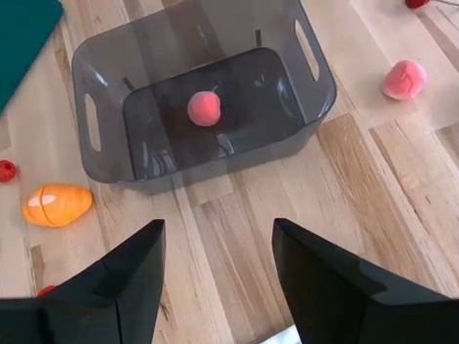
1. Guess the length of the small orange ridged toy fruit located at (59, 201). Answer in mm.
65mm end to end.
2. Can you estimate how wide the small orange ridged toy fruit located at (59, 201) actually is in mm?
Somewhere near 42mm.
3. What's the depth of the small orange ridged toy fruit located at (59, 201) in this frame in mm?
I'd say 306mm.
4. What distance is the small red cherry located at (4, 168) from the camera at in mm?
The small red cherry located at (4, 168) sits about 347mm away.
